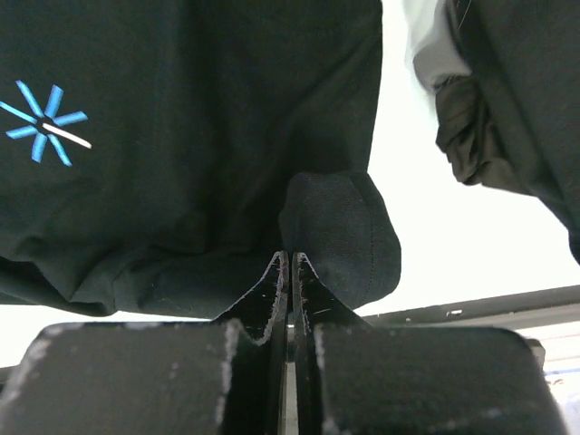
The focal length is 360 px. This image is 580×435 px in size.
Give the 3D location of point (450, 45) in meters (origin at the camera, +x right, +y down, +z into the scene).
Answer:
(0.078, -0.087, 0.175)

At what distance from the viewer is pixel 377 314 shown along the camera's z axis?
1.010ft

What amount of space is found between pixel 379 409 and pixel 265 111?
207 mm

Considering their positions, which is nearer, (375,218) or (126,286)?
(375,218)

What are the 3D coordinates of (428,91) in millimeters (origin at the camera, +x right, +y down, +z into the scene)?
(76, -73, 199)

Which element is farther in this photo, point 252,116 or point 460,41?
point 252,116

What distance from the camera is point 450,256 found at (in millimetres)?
276

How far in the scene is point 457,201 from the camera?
0.837ft

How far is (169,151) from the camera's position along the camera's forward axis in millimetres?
220

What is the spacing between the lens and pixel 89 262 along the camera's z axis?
25.3cm

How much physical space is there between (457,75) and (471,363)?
18.4 centimetres

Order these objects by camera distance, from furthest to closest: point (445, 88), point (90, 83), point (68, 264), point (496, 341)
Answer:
point (68, 264)
point (90, 83)
point (445, 88)
point (496, 341)

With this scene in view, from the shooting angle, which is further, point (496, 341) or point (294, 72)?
point (294, 72)

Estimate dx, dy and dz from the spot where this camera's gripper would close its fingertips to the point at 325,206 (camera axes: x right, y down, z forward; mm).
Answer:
(16, -23, 14)

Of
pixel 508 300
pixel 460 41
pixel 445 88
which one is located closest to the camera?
pixel 460 41

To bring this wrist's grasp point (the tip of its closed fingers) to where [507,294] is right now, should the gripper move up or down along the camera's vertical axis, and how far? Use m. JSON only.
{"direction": "down", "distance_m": 0.045}

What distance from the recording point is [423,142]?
235 millimetres

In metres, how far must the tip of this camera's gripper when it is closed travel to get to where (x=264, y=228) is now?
0.096

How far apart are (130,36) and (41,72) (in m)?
0.062

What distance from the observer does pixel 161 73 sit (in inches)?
8.11

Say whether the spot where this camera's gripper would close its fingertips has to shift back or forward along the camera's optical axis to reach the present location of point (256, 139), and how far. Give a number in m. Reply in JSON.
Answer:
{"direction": "forward", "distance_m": 0.074}

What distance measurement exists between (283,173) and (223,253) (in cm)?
6.7

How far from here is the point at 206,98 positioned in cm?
21.0

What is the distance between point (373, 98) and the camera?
0.710 ft

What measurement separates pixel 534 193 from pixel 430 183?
0.076 m

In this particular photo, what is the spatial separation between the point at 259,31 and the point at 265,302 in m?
0.167

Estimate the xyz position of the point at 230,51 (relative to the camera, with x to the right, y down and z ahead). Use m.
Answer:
(-0.037, -0.097, 0.203)
